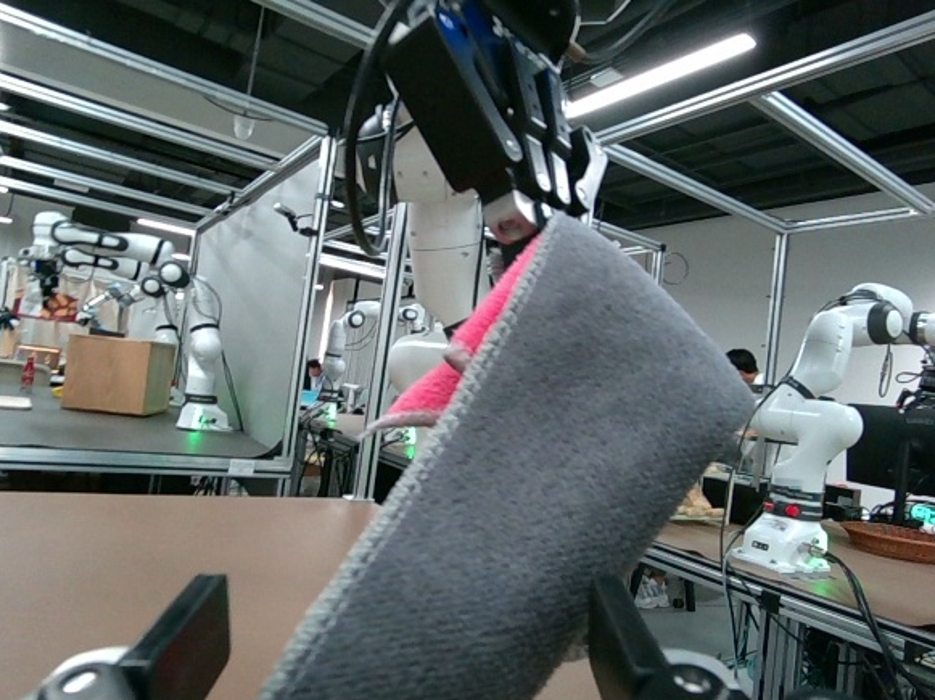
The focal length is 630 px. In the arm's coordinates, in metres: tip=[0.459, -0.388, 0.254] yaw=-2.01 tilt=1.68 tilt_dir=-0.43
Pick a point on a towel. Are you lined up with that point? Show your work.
Towel: pixel (551, 490)
Where the gripper would land, going straight down: below the image
Gap right in the image ~ 0.031 m
Gap up in the image ~ -0.016 m (measured in the arm's xy plane; from this camera angle, the point appears above the landing spot)
Image right, in the arm's axes = (cos(yaw), sin(yaw)) = (cos(-2.01), sin(-2.01)) = (-0.425, -0.905)
Image up, in the arm's axes = (-sin(yaw), cos(yaw)) = (0.905, -0.425)
Move = gap right * image right + gap up * image up = 0.031 * (-0.425, -0.905) + (-0.016) * (0.905, -0.425) = (-0.028, -0.021) m
Target = tip + move = (0.459, -0.388) + (-0.028, -0.021) = (0.431, -0.409) m
Length of the move = sqrt((-0.028)**2 + (-0.021)**2) = 0.035 m
Lined up (within 0.02 m)? 0.035 >= 0.02, so no
